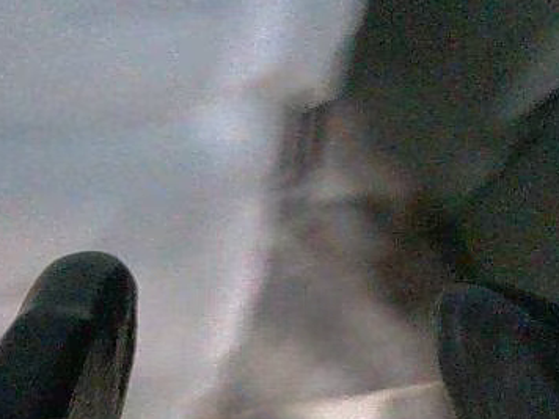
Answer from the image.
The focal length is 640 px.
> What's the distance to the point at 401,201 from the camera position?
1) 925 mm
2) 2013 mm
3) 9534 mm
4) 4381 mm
1
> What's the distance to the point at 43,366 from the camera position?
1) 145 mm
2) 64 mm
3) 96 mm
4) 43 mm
2
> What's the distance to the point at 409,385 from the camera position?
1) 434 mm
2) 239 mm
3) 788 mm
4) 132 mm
3
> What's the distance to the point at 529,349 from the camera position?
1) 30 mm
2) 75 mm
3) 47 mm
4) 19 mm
2
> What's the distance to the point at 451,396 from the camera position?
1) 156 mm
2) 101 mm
2
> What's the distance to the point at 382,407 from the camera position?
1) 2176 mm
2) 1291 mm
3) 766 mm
3
